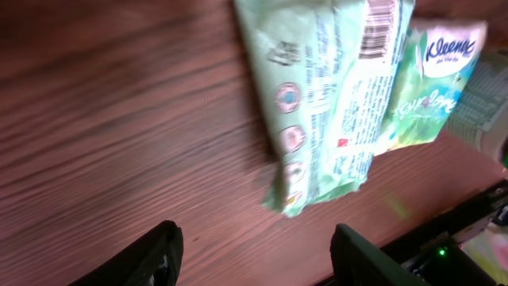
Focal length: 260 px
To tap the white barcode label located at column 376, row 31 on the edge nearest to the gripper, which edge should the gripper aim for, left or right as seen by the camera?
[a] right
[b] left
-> b
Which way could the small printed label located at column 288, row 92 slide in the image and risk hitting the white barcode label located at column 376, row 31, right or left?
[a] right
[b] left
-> a
